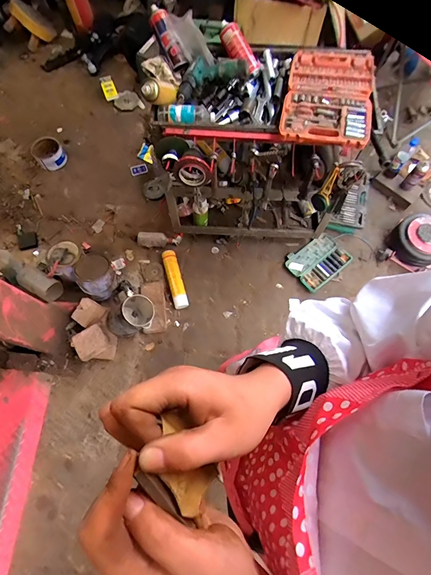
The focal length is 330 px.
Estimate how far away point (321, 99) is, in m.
0.92
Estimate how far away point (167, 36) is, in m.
0.99
